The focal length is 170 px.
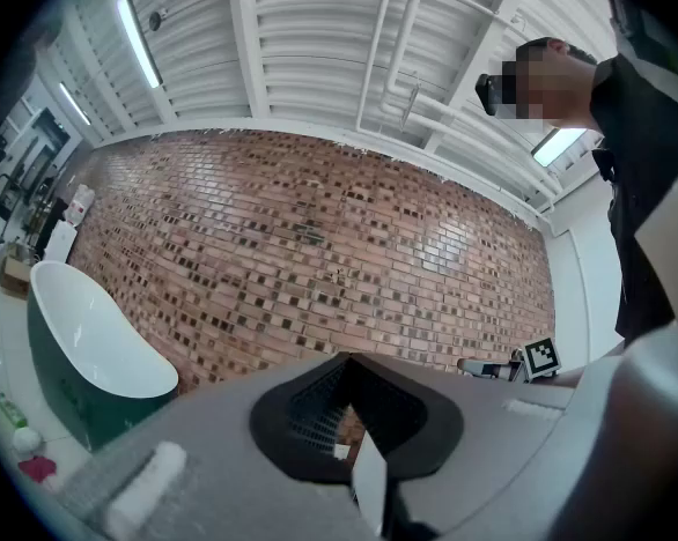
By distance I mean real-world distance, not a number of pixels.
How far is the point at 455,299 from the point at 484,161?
161.5 cm

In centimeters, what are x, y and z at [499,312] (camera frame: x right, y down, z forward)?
(115.7, 31.3, 97.8)

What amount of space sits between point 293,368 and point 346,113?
2.08 m

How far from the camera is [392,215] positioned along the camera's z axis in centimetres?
111.7

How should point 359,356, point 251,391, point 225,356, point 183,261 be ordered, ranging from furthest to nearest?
1. point 183,261
2. point 225,356
3. point 359,356
4. point 251,391

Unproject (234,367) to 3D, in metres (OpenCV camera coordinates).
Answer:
(-0.549, 0.506, 0.778)

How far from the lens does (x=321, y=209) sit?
108.1cm

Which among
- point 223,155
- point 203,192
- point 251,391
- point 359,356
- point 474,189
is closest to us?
point 251,391

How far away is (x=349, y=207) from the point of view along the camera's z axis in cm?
110.5

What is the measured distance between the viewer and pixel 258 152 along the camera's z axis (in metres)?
1.21

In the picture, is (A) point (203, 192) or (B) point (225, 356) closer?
(B) point (225, 356)

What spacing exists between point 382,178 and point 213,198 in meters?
1.25

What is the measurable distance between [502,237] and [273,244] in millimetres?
1845

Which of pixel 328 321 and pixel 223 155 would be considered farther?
pixel 223 155

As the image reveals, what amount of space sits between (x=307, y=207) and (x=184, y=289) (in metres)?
0.92

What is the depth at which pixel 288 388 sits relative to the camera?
67 millimetres

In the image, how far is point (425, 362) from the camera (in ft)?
2.82

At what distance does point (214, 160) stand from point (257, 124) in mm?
588

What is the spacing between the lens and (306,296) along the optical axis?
0.92 meters

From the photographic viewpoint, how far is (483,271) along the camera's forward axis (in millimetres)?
1062

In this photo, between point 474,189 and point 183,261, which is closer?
point 183,261

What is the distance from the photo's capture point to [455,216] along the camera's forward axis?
3.875 ft

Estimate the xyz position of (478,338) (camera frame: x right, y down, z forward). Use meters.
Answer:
(0.905, 0.448, 0.916)
